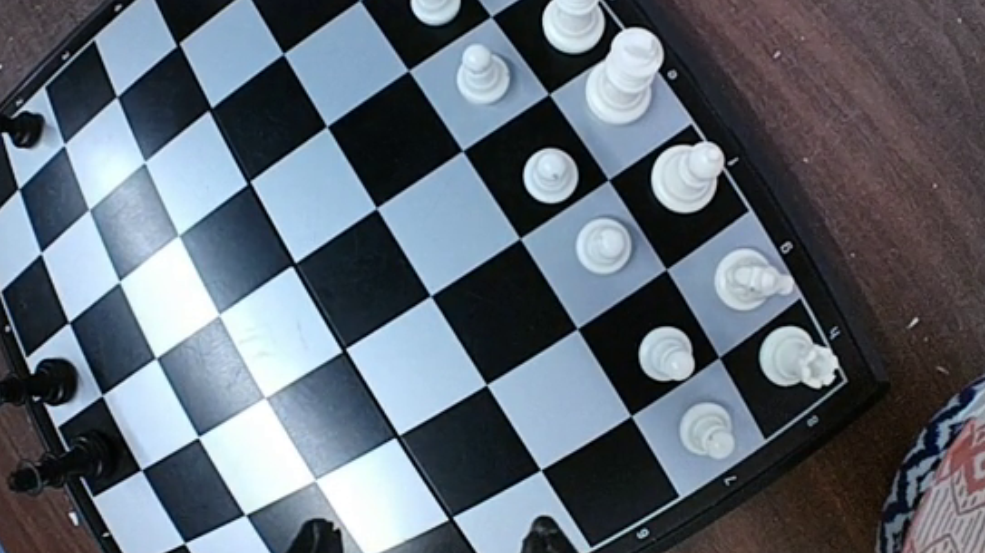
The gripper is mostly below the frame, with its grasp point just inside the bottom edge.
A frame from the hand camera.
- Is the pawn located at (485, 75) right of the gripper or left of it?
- Right.
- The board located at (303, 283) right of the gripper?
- No.
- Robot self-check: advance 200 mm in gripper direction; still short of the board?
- No.
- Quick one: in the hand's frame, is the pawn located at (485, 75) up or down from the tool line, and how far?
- Up: 55 mm.
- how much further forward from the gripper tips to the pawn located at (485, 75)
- 108 mm.
